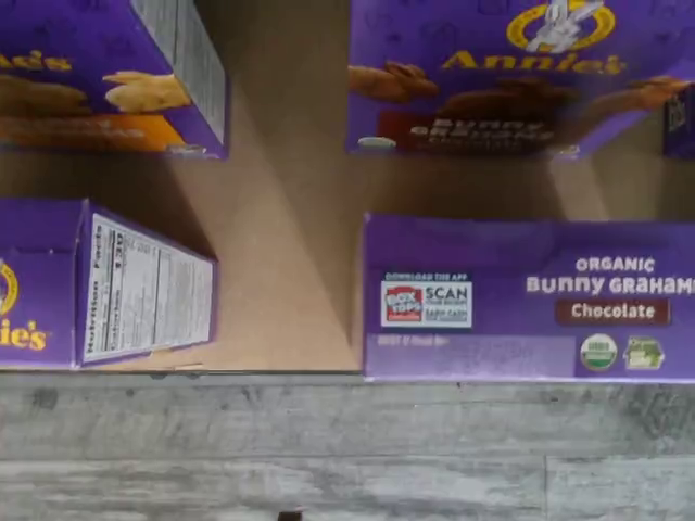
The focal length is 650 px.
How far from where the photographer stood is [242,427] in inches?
17.32

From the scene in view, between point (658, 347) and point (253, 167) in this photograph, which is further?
point (253, 167)

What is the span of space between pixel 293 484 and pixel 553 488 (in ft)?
0.57

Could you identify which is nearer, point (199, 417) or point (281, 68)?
point (281, 68)

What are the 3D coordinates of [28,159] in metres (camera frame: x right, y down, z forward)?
(-0.186, -0.064, 0.373)

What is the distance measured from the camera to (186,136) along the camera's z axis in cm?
33.2

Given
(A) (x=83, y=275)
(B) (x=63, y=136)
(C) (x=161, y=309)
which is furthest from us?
(B) (x=63, y=136)

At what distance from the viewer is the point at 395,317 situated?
0.18 meters

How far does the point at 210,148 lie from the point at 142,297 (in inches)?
5.67

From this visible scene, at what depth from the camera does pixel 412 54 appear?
0.24 meters

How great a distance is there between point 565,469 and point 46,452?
34.6 centimetres

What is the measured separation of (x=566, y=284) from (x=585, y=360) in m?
0.02

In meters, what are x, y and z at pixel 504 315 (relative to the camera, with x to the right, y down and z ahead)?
(0.040, 0.012, 0.177)

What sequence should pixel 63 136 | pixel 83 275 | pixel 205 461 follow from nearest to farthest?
1. pixel 83 275
2. pixel 63 136
3. pixel 205 461

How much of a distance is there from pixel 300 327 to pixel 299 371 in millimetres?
26

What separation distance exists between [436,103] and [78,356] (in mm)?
184

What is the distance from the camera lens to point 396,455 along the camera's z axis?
441mm

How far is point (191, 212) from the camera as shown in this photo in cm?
37.7

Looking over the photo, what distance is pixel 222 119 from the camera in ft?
1.17

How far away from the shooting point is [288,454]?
43.9 cm

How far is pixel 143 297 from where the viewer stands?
0.23m

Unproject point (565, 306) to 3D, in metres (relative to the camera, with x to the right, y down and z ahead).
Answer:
(0.056, 0.009, 0.178)

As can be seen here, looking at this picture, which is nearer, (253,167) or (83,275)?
(83,275)
